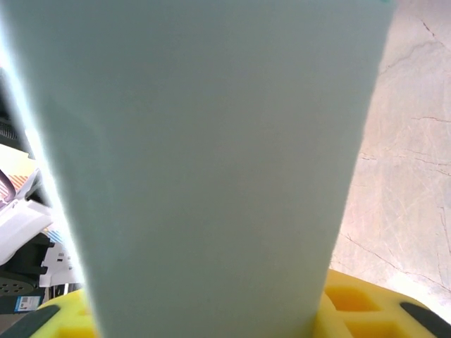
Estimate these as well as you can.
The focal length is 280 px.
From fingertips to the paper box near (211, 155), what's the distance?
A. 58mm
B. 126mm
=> A
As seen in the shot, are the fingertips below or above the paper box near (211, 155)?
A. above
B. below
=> B
